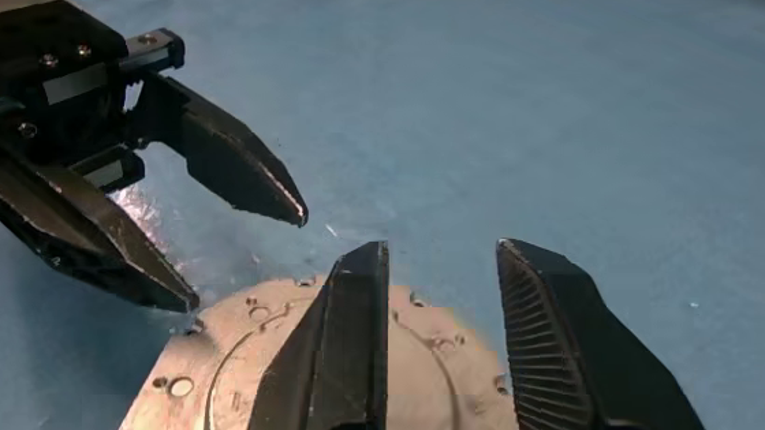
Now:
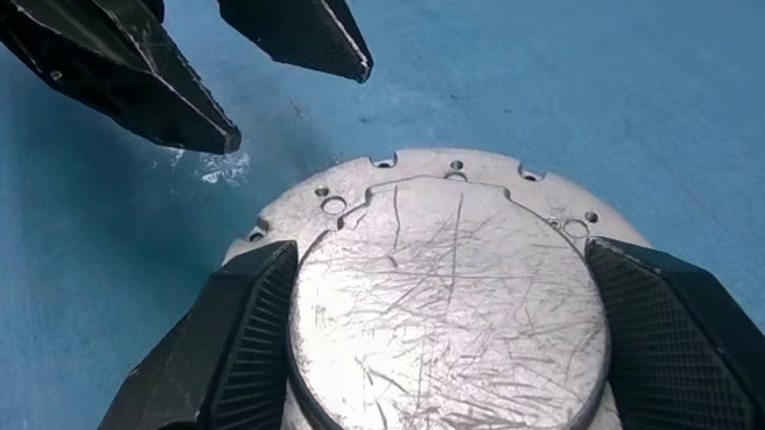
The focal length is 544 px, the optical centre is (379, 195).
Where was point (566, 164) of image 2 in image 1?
[473, 281]
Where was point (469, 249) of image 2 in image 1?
hidden
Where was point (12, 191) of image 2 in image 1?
[10, 351]
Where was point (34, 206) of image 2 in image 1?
[29, 363]
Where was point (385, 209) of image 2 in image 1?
hidden
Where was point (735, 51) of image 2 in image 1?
[614, 163]
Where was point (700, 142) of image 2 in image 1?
[584, 249]
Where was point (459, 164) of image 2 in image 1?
hidden
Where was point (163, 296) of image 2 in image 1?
out of view
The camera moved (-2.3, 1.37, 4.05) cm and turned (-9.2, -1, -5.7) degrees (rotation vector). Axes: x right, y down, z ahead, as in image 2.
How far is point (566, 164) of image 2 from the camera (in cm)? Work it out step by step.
In image 1: (473, 281)
Lens distortion: small
With the camera's turn undone = (473, 281) rotated by (9.2, 1, 5.7) degrees = (477, 202)
Disparity in x = 477 − 566 = -89 px
Pixels from centre = 477 − 379 = 98 px
Depth = (focal length × move right − pixels from centre × move ahead) / disparity = (544 × (-2.3) − 98 × 4.05) / (-89) = (-1251.2 − 396.9) / (-89) = -1648.1 / (-89) = 18.5 cm
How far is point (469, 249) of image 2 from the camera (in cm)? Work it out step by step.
In image 1: hidden, so can't triangulate
Estimated depth ≈ 10.2 cm
